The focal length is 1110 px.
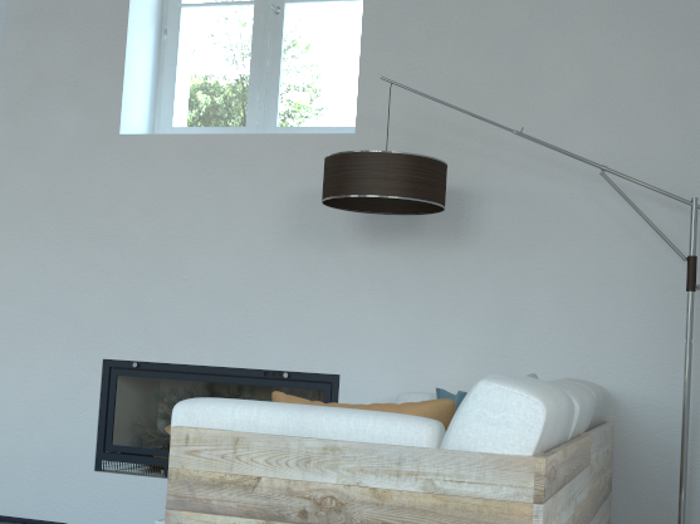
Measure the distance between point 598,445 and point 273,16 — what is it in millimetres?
2710

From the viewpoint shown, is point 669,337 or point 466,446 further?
point 669,337

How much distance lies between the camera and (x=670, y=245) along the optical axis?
13.6 feet

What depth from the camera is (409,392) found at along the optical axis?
435 cm

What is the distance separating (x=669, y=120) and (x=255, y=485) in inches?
106

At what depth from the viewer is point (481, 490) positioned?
7.18 ft

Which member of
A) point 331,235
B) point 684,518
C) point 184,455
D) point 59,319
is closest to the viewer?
point 184,455

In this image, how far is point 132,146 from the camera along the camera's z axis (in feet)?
16.5

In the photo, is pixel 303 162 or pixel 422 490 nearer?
pixel 422 490

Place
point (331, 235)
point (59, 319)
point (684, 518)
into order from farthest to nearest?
1. point (59, 319)
2. point (331, 235)
3. point (684, 518)

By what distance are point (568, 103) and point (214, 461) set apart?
8.70ft

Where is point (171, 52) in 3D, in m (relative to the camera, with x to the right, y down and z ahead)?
(-0.86, -1.01, 5.38)

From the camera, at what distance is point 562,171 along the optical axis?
176 inches

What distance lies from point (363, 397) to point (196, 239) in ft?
3.38

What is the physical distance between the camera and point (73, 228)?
5.08m

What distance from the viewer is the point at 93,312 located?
5011 millimetres

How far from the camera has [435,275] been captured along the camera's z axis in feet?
15.0

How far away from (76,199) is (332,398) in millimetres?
1529

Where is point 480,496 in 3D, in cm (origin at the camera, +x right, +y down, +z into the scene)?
(26, 46, 218)

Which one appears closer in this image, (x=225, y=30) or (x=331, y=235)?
(x=331, y=235)

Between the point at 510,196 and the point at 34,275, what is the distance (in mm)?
2212

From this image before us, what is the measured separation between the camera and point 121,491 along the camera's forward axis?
4881mm

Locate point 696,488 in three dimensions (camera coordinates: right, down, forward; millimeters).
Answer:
(1306, 852, 4200)
